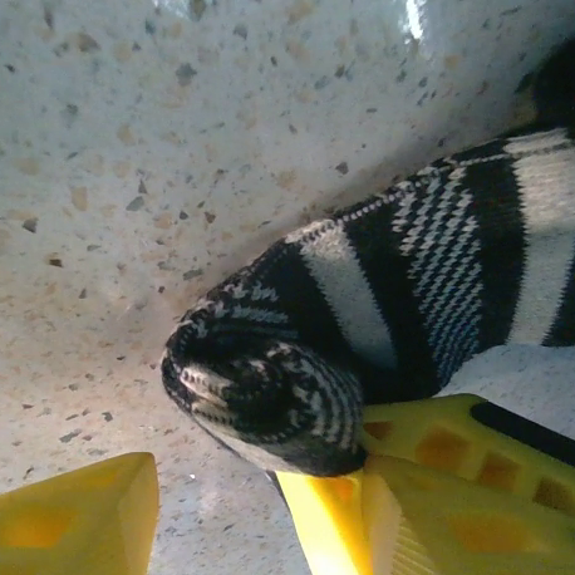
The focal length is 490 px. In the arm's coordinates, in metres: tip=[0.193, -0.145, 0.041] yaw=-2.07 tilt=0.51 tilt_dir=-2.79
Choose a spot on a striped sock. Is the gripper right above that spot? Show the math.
Striped sock: at (378, 315)
Going straight down, the gripper lands at: (204, 353)
Offset right in the picture ≈ 0.039 m
Offset up in the picture ≈ 0.008 m
Picture right, in the arm's axes = (cos(yaw), sin(yaw)) = (cos(-2.07), sin(-2.07)) = (-0.479, -0.878)
Picture up, in the arm's axes = (-sin(yaw), cos(yaw)) = (0.878, -0.479)
Move = offset right * picture right + offset up * picture up = 0.039 * (-0.479, -0.878) + 0.008 * (0.878, -0.479) = (-0.012, -0.038) m
Goal = tip + move = (0.193, -0.145) + (-0.012, -0.038) = (0.181, -0.183) m
Length of the move = sqrt((-0.012)^2 + (-0.038)^2) = 0.040 m
Lined up (within 0.02 m)? 0.040 >= 0.02, so no
